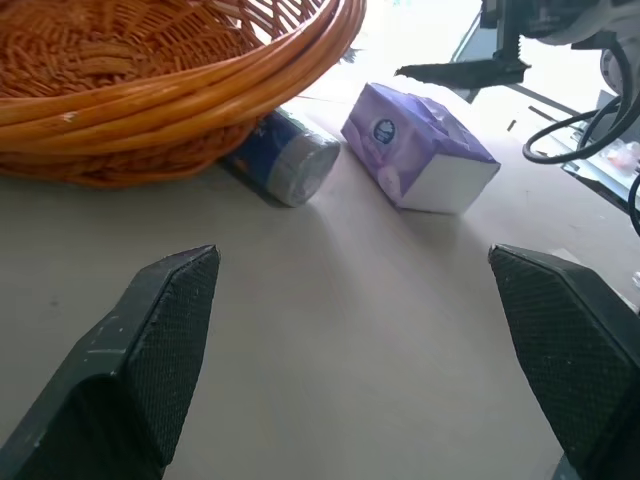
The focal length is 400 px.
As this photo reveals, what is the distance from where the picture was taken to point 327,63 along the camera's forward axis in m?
0.17

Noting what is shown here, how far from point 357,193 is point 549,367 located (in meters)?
0.21

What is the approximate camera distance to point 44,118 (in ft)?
0.39

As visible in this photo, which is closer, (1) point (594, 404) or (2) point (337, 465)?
(1) point (594, 404)

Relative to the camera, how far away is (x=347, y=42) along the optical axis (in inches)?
7.01

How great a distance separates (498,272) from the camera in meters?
0.10

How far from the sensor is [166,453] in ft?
0.23

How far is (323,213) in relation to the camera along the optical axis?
24.1 cm

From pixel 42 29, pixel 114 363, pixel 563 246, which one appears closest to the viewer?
pixel 114 363

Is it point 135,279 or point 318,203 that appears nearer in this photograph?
point 135,279

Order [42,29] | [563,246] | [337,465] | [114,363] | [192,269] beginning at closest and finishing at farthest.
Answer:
[114,363]
[192,269]
[337,465]
[42,29]
[563,246]

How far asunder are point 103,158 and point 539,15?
0.917ft

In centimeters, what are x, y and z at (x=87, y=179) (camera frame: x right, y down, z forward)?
(-9.5, -2.5, 15.9)

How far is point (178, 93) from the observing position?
12.9cm

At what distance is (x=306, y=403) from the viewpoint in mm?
137

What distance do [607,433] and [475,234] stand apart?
259 mm

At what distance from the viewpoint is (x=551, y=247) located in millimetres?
344

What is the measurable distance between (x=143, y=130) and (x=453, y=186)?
0.23m

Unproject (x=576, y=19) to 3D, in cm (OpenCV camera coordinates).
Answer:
(16.7, -14.5, 25.4)

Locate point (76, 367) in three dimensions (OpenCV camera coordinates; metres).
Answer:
(-0.036, 0.019, 0.057)

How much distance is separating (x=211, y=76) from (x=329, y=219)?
0.12 meters

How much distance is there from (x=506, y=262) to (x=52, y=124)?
13.5 centimetres

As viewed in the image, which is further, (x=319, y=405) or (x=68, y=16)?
(x=68, y=16)
